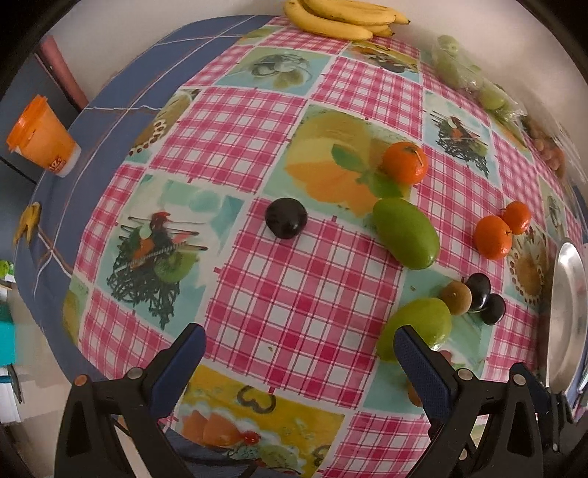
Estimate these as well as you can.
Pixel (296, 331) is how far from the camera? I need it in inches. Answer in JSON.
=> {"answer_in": 5.6}
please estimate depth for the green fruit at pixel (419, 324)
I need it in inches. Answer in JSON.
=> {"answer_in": 4.5}
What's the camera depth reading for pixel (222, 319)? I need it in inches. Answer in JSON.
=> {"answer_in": 5.6}
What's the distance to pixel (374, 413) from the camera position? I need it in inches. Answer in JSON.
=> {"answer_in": 5.0}
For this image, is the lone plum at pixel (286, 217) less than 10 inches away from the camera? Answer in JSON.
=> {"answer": true}
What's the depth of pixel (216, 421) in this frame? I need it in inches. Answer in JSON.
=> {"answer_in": 4.8}
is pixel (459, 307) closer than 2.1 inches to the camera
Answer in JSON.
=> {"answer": false}
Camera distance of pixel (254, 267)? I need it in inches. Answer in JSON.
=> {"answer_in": 5.9}
